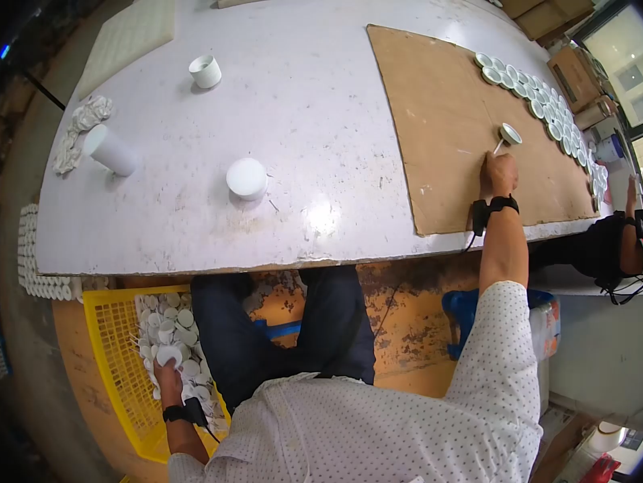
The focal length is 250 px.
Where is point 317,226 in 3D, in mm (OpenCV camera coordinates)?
(-7, -24, 413)

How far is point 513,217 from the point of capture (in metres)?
0.323

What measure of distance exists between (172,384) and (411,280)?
1.111 metres

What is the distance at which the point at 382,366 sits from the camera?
1.133 meters

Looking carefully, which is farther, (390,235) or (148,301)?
(148,301)

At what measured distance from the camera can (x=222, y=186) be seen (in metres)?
0.408

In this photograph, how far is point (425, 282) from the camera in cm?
120.3

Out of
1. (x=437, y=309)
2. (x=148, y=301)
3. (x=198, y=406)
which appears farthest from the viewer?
(x=437, y=309)

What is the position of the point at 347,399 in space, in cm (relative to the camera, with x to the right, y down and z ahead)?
(2.9, 19.8, 26.3)

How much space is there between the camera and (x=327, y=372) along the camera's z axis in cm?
44.1

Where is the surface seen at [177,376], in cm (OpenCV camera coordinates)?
(-35.4, 32.7, 45.9)

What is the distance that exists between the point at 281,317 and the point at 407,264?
66.2 centimetres

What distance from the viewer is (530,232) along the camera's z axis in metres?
0.468

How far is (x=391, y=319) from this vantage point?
1.161 meters

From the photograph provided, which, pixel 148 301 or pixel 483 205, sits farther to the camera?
pixel 148 301

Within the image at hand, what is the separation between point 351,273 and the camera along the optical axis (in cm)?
56.2

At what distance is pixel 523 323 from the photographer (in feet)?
0.683

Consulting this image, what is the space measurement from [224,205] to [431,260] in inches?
43.53

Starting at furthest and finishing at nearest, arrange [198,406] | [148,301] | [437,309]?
1. [437,309]
2. [148,301]
3. [198,406]

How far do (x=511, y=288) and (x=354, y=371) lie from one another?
340mm

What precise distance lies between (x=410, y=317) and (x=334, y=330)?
0.848 meters

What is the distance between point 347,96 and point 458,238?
1.226 ft
